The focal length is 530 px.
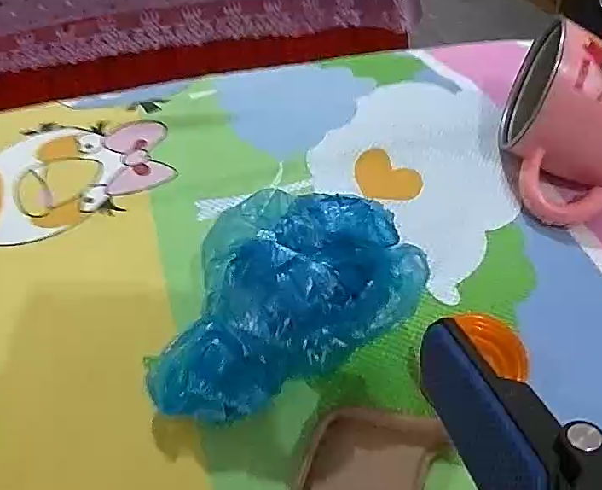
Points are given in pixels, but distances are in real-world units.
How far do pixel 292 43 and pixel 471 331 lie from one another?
2.835 feet

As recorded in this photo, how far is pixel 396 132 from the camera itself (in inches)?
10.83

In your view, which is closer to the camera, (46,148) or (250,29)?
(46,148)

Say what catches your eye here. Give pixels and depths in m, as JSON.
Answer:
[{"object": "blue plastic wad", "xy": [288, 309], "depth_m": 0.150}]

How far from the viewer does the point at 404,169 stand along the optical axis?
0.843 feet

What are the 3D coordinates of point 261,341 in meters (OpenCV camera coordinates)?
(-0.011, 0.028, 0.152)

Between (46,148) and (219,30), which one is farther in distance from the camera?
(219,30)

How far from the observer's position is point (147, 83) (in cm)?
91.1

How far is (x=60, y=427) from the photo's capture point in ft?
0.52

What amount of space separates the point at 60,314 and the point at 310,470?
0.357 feet

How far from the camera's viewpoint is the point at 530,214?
24.5cm

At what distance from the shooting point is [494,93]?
30.8cm

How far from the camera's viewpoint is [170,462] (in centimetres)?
15.6

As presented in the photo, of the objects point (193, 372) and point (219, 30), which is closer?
point (193, 372)

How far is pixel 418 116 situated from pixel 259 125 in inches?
3.59

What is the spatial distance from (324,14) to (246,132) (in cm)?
76.0

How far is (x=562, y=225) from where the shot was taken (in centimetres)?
23.9

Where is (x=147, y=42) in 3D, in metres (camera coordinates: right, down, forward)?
(-0.265, -0.359, 0.857)
